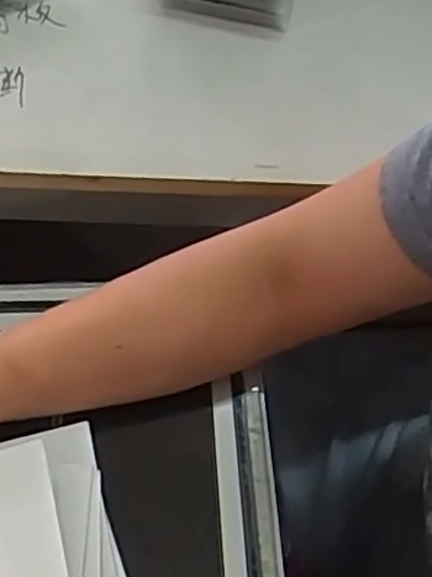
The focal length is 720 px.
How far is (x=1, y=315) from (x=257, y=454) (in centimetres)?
17.1

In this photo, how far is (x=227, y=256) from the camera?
38.4 cm

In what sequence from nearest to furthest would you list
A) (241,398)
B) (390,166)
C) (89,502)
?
(390,166) → (89,502) → (241,398)

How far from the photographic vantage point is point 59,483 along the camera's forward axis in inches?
14.24

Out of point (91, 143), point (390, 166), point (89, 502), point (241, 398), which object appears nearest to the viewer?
point (390, 166)

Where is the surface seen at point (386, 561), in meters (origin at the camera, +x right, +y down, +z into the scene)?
(0.123, 0.195, 0.534)

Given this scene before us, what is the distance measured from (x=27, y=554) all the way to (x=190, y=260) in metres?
0.161

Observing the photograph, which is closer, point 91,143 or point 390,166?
point 390,166

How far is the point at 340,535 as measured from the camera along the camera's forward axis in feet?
1.823

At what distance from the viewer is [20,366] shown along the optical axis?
1.175 feet

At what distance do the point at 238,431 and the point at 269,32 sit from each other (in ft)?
0.879

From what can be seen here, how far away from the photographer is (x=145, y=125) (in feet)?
1.745

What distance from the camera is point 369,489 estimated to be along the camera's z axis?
55.7cm

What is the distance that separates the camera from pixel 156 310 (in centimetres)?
37.7

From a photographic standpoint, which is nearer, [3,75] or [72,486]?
[72,486]

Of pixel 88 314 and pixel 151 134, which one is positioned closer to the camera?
pixel 88 314

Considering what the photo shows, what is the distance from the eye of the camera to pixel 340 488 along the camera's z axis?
22.40 inches

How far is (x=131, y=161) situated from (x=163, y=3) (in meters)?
0.123

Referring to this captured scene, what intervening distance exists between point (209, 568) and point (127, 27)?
1.759 ft

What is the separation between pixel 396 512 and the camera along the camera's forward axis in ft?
1.783

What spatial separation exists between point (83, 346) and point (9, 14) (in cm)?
25.2

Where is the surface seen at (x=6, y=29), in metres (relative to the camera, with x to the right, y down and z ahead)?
(-0.140, -0.173, 0.470)

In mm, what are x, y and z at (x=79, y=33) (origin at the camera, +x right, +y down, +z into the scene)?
(-93, -173, 480)
